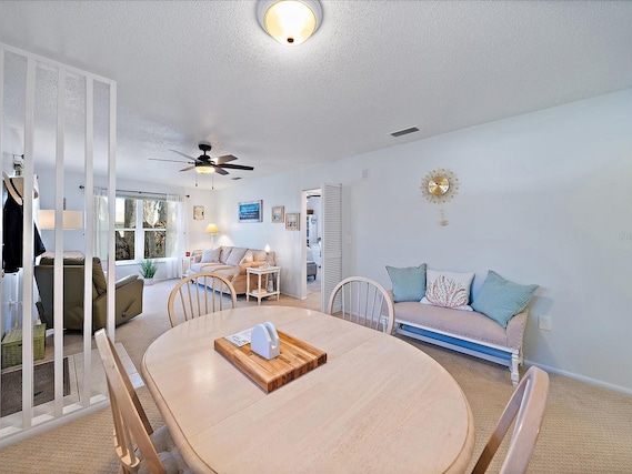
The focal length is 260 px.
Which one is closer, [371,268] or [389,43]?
[389,43]

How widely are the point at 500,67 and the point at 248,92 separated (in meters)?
1.89

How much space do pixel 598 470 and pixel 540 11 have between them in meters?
2.54

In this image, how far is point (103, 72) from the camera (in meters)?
1.86

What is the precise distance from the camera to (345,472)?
0.64 metres

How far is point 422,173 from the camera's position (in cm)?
333

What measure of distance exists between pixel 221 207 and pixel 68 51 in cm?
552

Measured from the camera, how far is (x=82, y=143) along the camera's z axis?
338 centimetres

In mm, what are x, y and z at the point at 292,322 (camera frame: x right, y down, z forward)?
(-151, 535, 1620)

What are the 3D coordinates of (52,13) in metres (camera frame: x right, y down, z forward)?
(-1.43, -1.21, 1.36)

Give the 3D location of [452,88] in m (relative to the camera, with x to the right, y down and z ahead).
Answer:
(1.09, -1.20, 2.14)

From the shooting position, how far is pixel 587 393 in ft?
7.24

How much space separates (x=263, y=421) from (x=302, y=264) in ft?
13.6

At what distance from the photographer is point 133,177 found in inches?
215

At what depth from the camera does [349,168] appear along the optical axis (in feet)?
13.5

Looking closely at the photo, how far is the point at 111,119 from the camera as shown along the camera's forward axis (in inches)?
74.8

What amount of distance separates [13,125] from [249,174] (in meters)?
3.31

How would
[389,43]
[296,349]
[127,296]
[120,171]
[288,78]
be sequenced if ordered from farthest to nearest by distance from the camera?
1. [120,171]
2. [127,296]
3. [288,78]
4. [389,43]
5. [296,349]

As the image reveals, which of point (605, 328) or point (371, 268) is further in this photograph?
point (371, 268)

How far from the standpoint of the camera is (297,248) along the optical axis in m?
5.06

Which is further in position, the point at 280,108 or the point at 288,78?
the point at 280,108

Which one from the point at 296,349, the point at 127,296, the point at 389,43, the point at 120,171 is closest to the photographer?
the point at 296,349

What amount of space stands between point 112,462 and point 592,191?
404 cm
